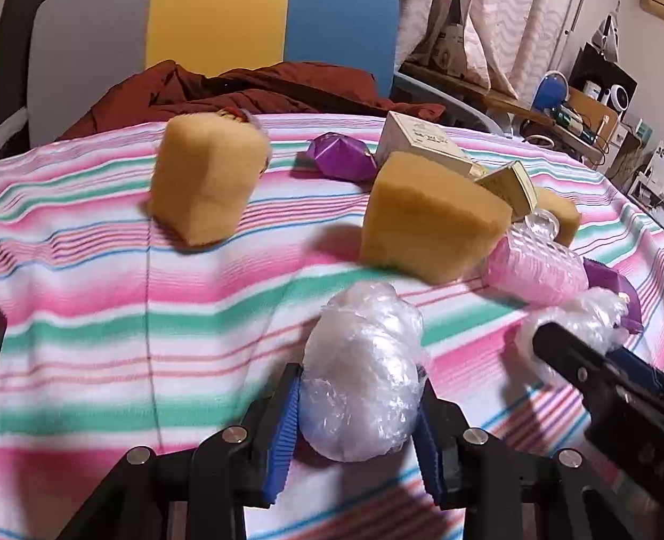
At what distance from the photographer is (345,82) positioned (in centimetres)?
49.6

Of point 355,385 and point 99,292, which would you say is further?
point 99,292

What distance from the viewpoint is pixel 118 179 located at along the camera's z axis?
0.696ft

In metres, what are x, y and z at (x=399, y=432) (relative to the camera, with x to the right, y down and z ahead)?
(0.020, 0.049, 0.088)

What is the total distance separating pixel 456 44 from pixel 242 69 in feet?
3.115

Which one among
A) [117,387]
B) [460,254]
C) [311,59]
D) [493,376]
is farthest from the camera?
[311,59]

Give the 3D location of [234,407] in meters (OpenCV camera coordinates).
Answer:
(-0.038, 0.052, 0.114)

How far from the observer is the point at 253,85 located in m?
0.454

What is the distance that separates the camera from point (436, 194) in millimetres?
145

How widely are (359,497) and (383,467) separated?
1.4 centimetres

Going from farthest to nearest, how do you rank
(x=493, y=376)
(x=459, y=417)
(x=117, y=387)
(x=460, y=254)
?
(x=460, y=254) > (x=493, y=376) > (x=117, y=387) > (x=459, y=417)

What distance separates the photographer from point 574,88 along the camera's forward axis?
4.952 feet

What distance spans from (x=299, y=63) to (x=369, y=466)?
589 millimetres

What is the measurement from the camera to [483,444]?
67mm

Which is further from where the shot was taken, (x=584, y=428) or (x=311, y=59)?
(x=311, y=59)

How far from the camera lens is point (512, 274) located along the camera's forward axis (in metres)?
0.165

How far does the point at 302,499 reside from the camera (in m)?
0.090

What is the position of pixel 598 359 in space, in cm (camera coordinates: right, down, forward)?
(10.5, 3.4, 9.5)

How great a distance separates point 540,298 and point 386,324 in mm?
126

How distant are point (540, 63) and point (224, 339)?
74.67 inches

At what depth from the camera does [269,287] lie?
6.22 inches

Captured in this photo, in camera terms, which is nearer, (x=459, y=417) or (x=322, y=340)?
(x=459, y=417)

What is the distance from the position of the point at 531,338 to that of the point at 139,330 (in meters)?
0.180
